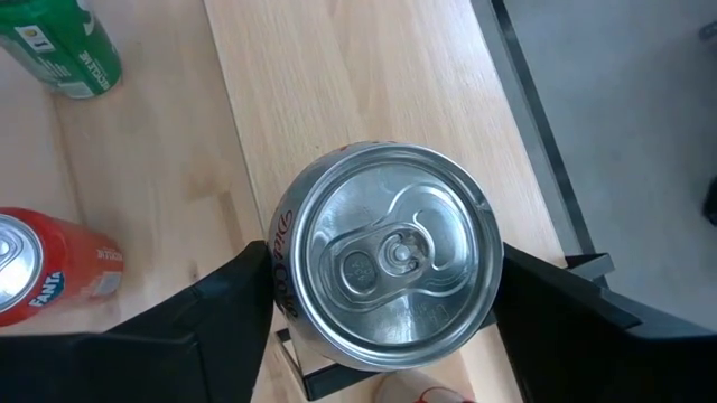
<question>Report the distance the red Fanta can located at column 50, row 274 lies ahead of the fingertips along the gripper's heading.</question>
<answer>7.1 centimetres</answer>
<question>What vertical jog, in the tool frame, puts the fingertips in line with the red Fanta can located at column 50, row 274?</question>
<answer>Down by 5.1 centimetres</answer>
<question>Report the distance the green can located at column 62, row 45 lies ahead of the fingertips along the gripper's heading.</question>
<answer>17.5 centimetres</answer>
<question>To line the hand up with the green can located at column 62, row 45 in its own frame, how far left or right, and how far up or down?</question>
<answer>Left by 21.5 centimetres and up by 6.7 centimetres</answer>
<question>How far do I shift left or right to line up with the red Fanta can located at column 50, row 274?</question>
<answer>Left by 17.6 centimetres</answer>
